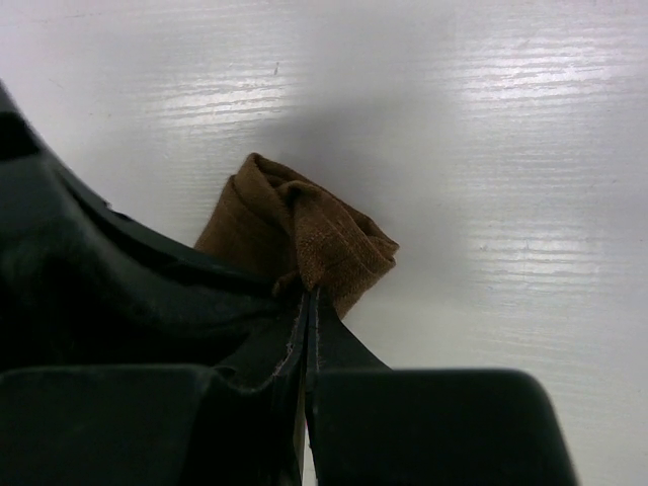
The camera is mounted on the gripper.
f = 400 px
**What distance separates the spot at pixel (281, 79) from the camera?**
around 0.167m

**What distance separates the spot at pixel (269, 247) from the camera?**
around 0.168m

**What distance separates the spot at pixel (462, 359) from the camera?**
around 0.186m

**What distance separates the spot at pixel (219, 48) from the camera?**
around 0.169m

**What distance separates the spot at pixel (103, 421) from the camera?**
around 0.031m

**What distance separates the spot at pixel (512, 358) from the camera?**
around 0.181m

